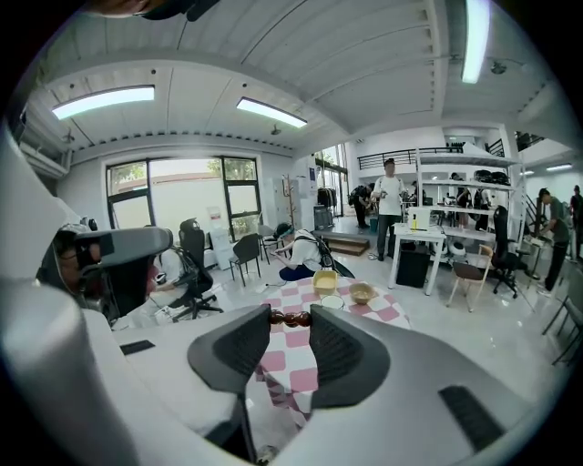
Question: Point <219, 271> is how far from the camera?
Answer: Approximately 2.42 m.

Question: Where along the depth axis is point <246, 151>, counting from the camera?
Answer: Approximately 2.80 m.

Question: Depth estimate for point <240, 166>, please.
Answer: Approximately 2.99 m.

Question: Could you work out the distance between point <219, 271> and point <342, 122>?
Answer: Approximately 3.82 m.

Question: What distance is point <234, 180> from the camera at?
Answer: Approximately 2.94 m.

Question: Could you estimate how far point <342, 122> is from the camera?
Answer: Approximately 2.22 m.

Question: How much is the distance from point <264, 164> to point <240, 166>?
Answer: Approximately 0.61 m.

